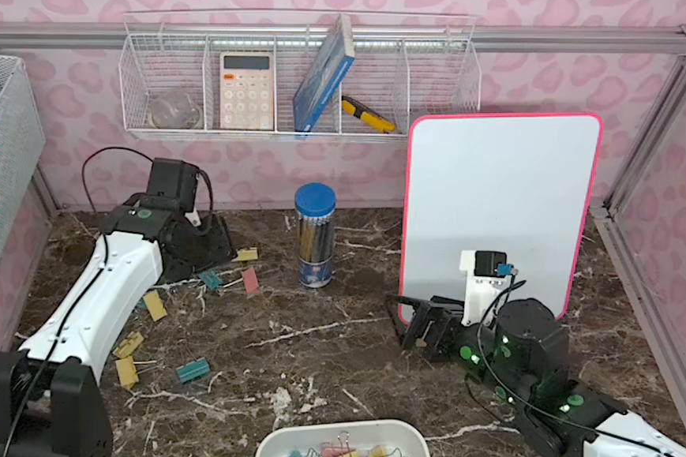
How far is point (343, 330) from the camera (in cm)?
104.5
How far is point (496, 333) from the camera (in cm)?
61.5
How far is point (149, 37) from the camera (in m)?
0.94
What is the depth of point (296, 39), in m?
0.95
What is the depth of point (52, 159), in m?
1.18
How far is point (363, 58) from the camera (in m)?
1.01
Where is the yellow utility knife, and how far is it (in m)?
(376, 120), 0.989 m
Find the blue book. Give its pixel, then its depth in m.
(335, 61), 0.878 m
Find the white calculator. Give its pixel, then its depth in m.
(247, 76), 0.958 m
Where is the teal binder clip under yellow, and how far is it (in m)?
(197, 370), 0.973 m
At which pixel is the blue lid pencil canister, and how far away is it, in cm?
(316, 203), 96.6 cm
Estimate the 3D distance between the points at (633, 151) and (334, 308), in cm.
66.7
